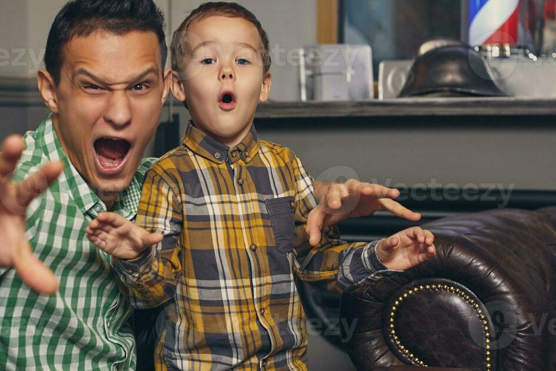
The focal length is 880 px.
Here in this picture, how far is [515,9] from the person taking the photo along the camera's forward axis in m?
2.96

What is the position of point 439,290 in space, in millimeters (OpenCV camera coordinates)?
(305, 199, 1677)

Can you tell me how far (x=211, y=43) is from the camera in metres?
1.42

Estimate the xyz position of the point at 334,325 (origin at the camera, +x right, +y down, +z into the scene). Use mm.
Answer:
(183, 455, 2849)

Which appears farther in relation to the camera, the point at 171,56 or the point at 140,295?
the point at 171,56

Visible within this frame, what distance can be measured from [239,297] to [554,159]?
1.69 metres

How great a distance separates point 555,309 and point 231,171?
2.59 feet

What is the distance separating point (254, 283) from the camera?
1381 millimetres

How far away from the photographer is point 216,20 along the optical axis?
1429mm

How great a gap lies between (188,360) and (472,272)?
60 centimetres

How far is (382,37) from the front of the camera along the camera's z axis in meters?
3.32

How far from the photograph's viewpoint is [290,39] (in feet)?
10.4

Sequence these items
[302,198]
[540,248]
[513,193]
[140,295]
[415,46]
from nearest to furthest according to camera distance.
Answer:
[140,295]
[302,198]
[540,248]
[513,193]
[415,46]

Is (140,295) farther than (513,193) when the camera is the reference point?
No

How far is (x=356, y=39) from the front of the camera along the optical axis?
130 inches

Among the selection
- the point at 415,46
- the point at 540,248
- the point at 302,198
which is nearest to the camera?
the point at 302,198

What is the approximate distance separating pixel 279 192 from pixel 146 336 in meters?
0.35

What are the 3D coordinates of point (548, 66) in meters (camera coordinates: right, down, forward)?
(0.83, -0.37, 2.77)

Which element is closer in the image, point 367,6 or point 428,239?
point 428,239

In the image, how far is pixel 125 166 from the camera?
4.07ft

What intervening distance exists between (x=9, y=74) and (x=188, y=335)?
172 centimetres

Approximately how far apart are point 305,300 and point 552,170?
88 cm

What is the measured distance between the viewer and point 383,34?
3.32 meters
